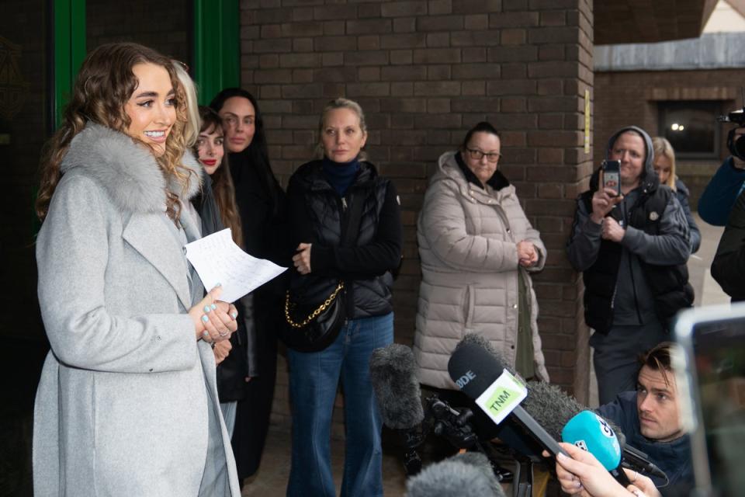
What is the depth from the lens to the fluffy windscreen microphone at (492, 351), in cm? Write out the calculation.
Opposite edges: (454, 347), (525, 378)
Real size across the view ≈ 19.0 cm
Apparent size = √((525 - 454)² + (378 - 347)²) = 77 px
Focal length ≈ 780 px
Depth = focal length · real size / apparent size = 780 · 19.0 / 77 = 192.5 cm
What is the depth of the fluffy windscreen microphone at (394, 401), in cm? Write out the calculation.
Opposite edges: (389, 344), (410, 475)
Real size across the view ≈ 34.6 cm
Apparent size = √((410 - 389)² + (475 - 344)²) = 133 px
Depth = focal length · real size / apparent size = 780 · 34.6 / 133 = 202.9 cm
